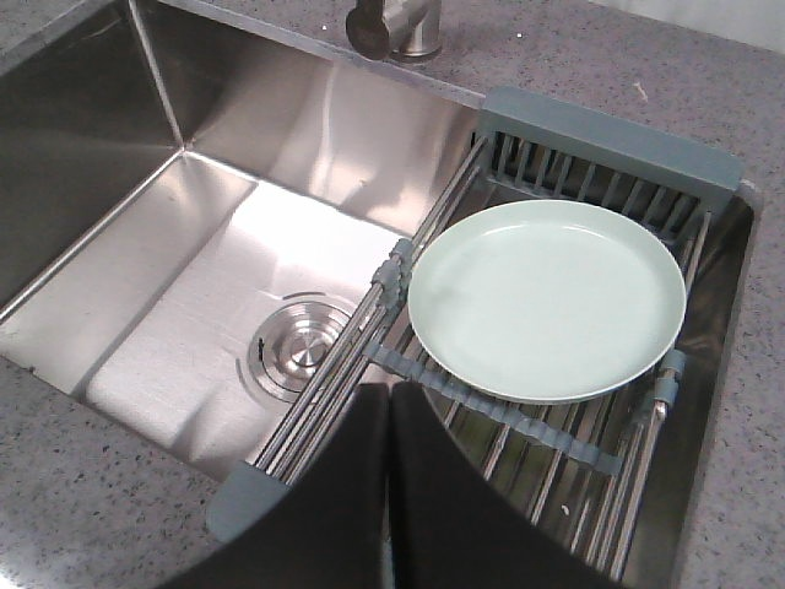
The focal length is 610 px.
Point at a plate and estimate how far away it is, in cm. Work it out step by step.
Pixel: (546, 301)
Endpoints: (409, 301), (685, 301)
Size in the image = 685 - 409 = 276 px
True size ≈ 17.8 cm
Depth = focal length · true size / size in the image = 610 · 17.8 / 276 = 39.3 cm
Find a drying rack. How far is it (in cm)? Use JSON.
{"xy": [579, 459], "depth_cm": 38.9}
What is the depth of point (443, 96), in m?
0.502
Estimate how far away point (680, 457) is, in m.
0.323
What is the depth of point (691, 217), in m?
0.455
